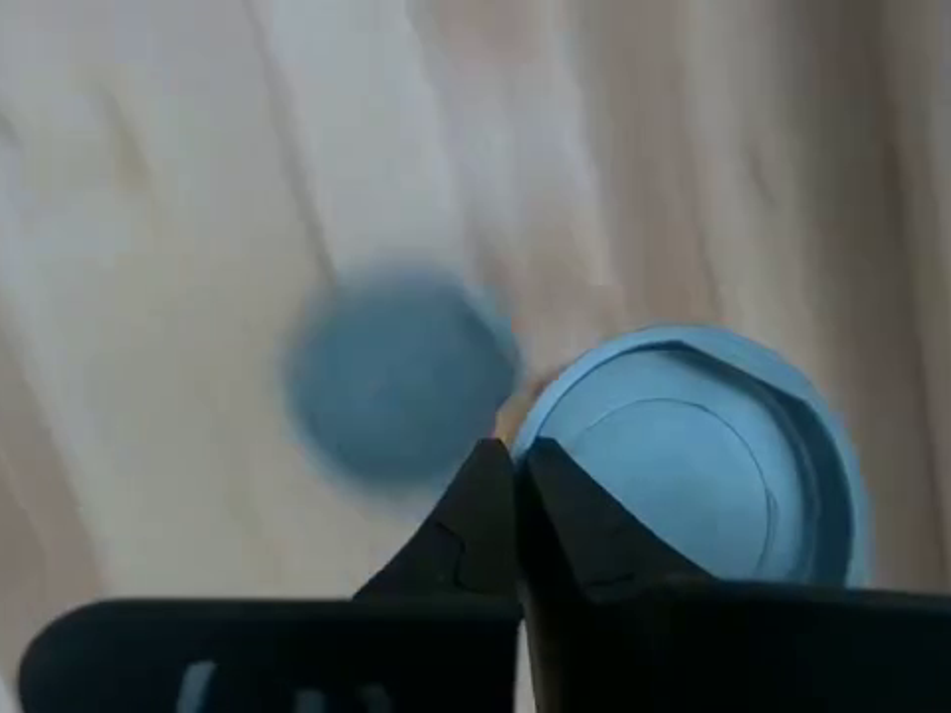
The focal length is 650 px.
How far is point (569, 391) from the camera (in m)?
0.112
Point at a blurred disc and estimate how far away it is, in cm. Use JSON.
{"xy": [401, 377], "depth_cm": 17.6}
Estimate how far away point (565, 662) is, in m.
0.069
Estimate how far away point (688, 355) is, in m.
0.115
